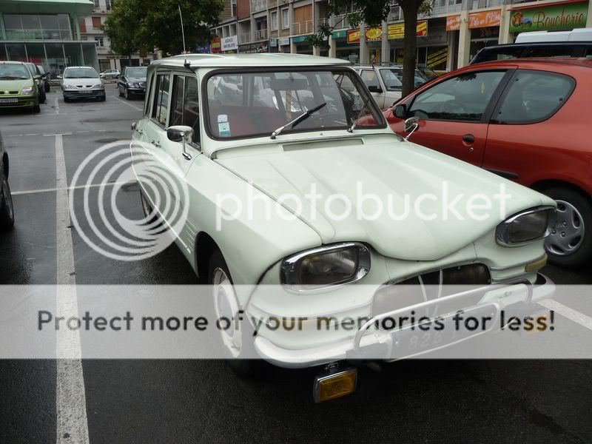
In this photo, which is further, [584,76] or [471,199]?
[584,76]

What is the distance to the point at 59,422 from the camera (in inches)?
104

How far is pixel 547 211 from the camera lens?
2.76 m

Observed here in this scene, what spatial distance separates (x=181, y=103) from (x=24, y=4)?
49.9 metres

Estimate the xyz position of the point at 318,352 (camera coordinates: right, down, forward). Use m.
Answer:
(0.10, 0.59, 2.24)

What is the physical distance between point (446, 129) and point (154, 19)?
2974 centimetres

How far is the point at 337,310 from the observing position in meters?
2.25

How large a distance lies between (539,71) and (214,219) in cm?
343

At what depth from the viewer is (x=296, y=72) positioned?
3.85 metres

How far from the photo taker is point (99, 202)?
6.73 m

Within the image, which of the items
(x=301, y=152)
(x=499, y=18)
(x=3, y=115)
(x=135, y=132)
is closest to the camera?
(x=301, y=152)

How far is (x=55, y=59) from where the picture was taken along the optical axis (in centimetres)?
4719

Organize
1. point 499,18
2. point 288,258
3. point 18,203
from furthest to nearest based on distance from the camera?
point 499,18
point 18,203
point 288,258

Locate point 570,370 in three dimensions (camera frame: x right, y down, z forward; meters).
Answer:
(1.65, 0.89, 2.98)

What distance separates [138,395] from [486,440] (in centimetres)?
189

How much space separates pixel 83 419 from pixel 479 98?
172 inches

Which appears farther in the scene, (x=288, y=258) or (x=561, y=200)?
(x=561, y=200)

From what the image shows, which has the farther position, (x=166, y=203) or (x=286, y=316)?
(x=166, y=203)

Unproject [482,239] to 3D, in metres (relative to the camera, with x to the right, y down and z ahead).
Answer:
(0.97, 0.09, 2.57)

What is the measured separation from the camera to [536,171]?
14.0 ft

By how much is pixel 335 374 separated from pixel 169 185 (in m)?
2.18

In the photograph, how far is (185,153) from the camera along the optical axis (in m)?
3.54

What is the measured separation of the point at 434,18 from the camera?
28516 mm
